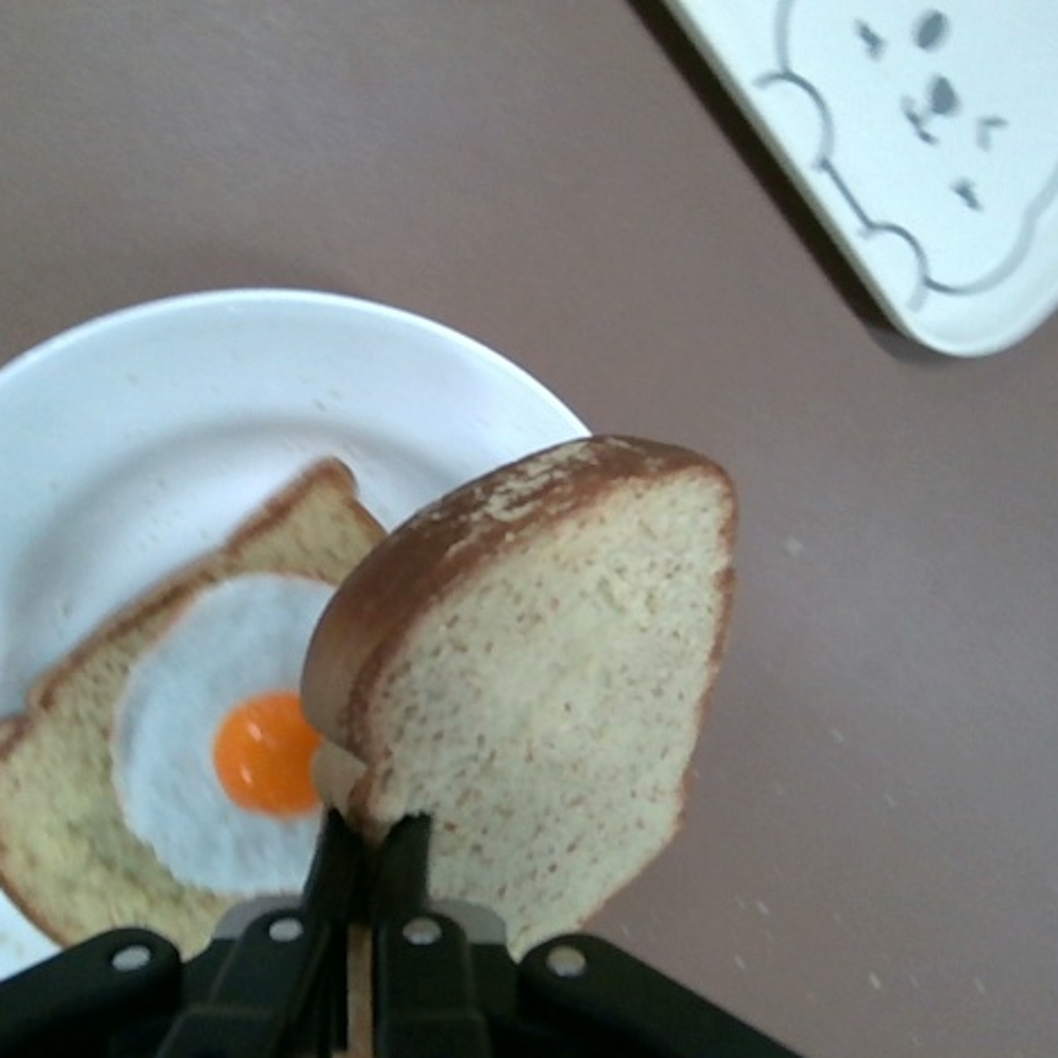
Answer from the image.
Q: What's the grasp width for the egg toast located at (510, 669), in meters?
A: 0.084 m.
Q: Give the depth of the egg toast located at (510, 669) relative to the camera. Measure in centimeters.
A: 15.4 cm.
